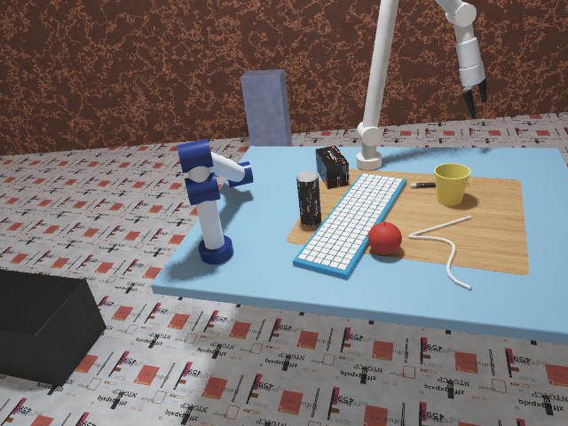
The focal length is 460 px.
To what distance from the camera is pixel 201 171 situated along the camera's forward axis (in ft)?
3.217

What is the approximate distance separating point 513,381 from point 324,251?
98.4cm

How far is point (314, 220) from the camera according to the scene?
1162 mm

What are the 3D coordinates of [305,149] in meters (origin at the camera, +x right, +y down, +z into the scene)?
(0.072, -0.213, 1.560)

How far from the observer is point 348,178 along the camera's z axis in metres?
1.316

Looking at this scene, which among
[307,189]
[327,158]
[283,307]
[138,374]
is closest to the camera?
[283,307]

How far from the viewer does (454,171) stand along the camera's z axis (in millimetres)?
1204

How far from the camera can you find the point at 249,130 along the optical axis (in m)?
2.887

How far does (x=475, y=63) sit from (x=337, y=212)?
562 mm

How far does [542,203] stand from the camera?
1158 millimetres

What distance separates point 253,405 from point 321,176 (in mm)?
833

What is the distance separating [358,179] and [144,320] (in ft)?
3.945

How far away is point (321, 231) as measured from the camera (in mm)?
1123

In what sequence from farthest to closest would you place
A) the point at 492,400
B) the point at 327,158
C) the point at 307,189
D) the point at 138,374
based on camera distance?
1. the point at 138,374
2. the point at 492,400
3. the point at 327,158
4. the point at 307,189

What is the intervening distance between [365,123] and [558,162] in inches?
20.94

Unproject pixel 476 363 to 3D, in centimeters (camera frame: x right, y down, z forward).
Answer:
(67.0, 52.6, 166.5)

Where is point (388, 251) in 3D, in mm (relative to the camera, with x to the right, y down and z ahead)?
(226, 84, 1023)

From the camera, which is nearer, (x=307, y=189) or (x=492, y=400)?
(x=307, y=189)

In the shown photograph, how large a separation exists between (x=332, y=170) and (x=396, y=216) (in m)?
0.228

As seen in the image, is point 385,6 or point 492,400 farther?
point 492,400

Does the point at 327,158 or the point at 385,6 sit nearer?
the point at 385,6

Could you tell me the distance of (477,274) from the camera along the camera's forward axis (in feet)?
3.178

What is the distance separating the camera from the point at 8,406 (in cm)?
167.2
